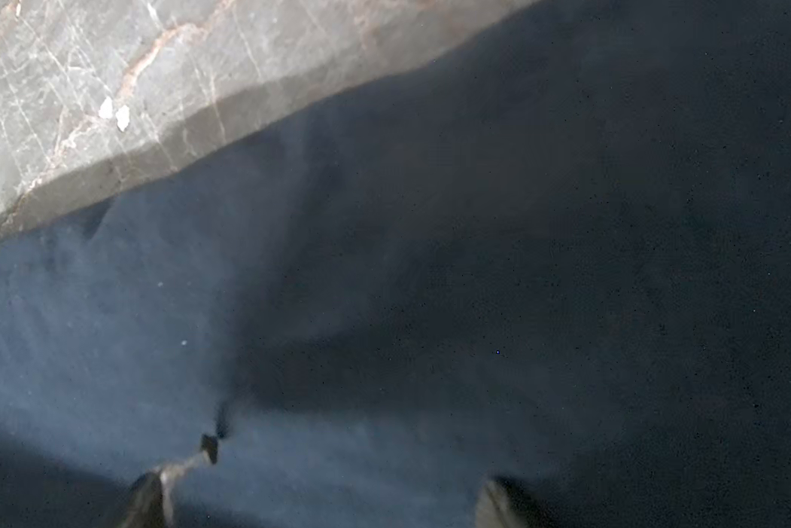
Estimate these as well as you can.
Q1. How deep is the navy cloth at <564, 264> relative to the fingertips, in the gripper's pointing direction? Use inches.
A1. Projected onto the approach axis, the distance from the fingertips to the navy cloth at <564, 264> comes to 0.3 inches.

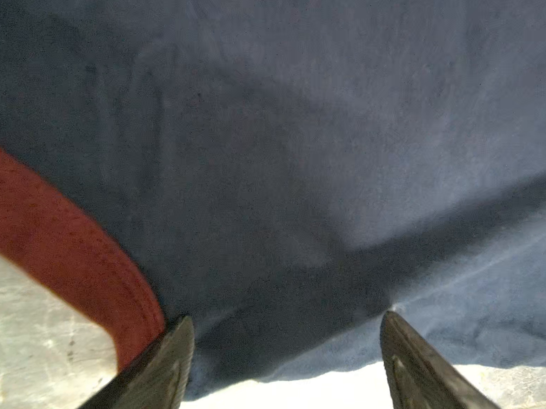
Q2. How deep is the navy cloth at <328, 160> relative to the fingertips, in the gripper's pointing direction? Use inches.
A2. Projected onto the approach axis, the distance from the fingertips to the navy cloth at <328, 160> comes to 0.8 inches.

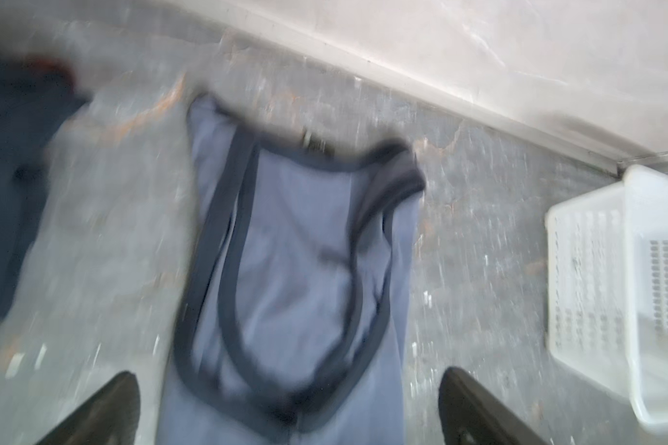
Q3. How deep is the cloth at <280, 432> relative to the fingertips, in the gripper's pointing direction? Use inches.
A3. Projected onto the approach axis, the distance from the fingertips to the cloth at <280, 432> comes to 4.2 inches.

